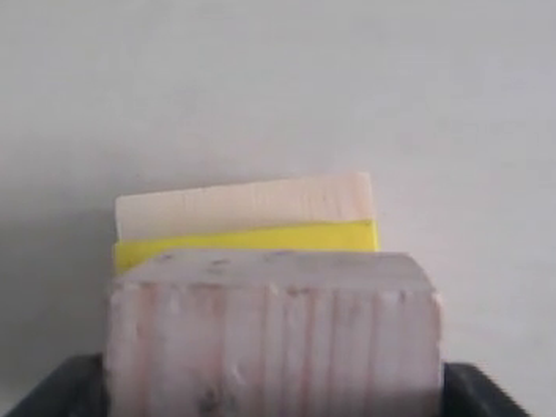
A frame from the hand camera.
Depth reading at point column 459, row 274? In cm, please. 31.6cm
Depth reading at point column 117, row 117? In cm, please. 30.8cm
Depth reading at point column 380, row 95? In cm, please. 31.5cm
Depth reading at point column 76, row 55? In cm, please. 30.8cm
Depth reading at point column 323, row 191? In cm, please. 23.3cm
